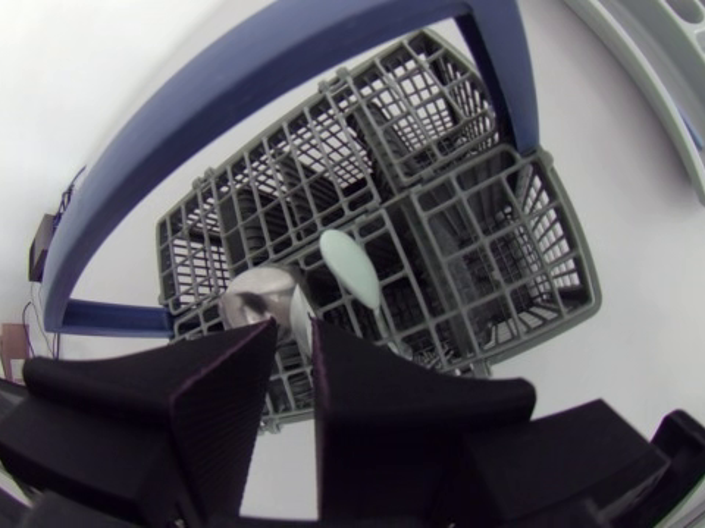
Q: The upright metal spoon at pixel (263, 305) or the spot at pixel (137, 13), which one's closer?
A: the upright metal spoon at pixel (263, 305)
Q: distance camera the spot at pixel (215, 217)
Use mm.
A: approximately 177 millimeters
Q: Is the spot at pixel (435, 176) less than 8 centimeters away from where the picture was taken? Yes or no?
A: no
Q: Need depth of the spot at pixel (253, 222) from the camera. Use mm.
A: approximately 164 millimeters
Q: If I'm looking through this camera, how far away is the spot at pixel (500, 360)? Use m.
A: approximately 0.111 meters
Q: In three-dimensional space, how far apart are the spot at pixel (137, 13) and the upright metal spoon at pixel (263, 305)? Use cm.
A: approximately 60.0 centimeters
